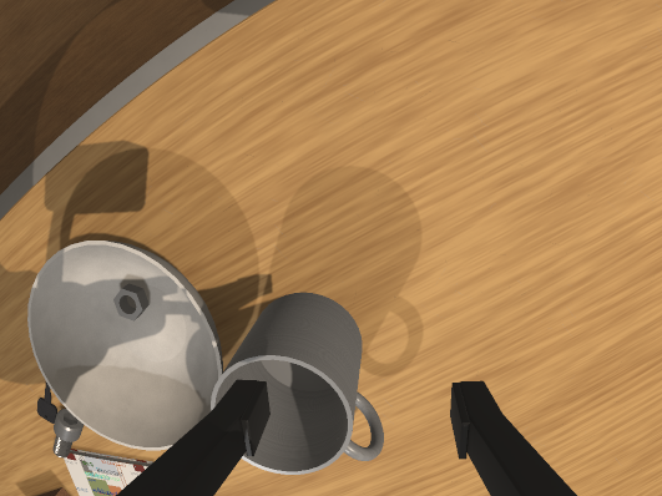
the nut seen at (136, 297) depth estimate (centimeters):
38.5
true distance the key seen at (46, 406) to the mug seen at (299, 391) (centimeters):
29.4
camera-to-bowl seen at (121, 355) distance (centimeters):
41.6
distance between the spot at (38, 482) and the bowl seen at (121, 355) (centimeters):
28.0
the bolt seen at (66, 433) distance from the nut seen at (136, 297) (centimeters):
18.5
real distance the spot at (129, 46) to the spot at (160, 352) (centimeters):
83.8
